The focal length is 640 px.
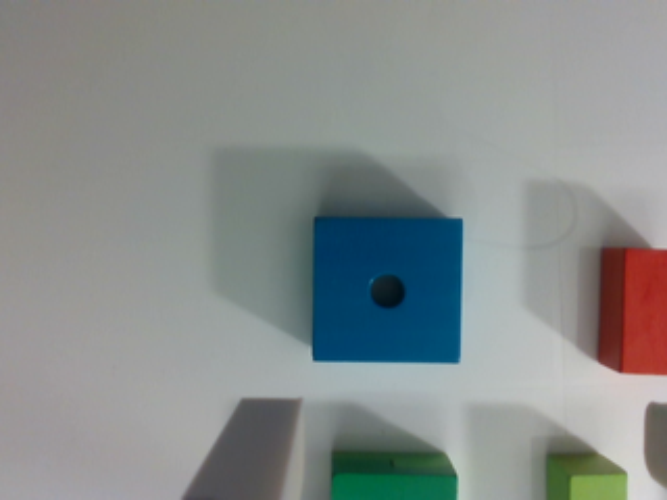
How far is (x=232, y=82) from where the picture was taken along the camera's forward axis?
0.326 metres

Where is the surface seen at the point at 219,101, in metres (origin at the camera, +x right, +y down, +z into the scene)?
(-0.059, -0.075, 0.327)

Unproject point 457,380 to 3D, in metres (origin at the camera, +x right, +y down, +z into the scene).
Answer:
(0.063, 0.068, 0.331)

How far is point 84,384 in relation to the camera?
1.087 feet

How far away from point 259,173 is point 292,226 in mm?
32

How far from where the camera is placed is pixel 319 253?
30.0 cm

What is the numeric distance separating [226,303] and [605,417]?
0.204 meters

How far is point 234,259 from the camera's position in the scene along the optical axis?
0.329 metres

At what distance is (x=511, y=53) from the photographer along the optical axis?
0.325m

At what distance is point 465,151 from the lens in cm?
32.7

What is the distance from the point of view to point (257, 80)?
326 millimetres

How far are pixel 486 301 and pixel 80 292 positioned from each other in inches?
8.22

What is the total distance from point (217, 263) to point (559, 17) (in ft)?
0.699

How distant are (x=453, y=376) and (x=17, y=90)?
0.266m

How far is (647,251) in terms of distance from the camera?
0.299 metres

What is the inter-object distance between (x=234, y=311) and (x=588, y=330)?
0.182 m

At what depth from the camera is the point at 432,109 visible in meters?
0.326

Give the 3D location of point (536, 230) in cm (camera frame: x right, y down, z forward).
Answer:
(10.3, -1.0, 32.8)
